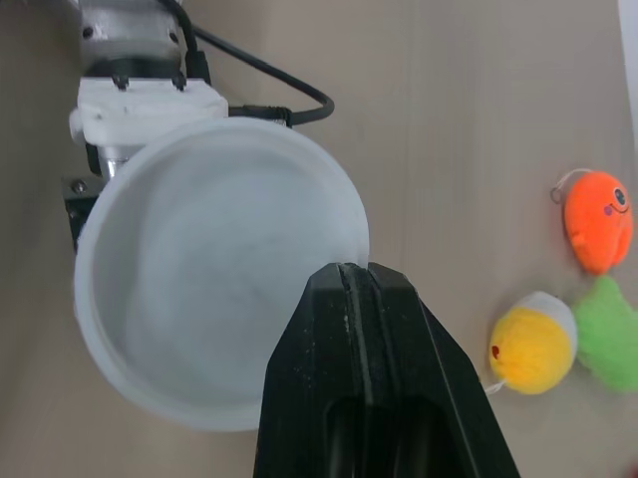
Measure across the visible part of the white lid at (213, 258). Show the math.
Actual span ≈ 6.8 cm
Edge pixels: (123, 393), (297, 134)
Span in the image = √((297 − 123)² + (393 − 134)²) = 312 px
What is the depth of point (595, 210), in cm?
38.2
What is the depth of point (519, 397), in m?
0.325
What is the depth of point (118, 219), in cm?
8.2
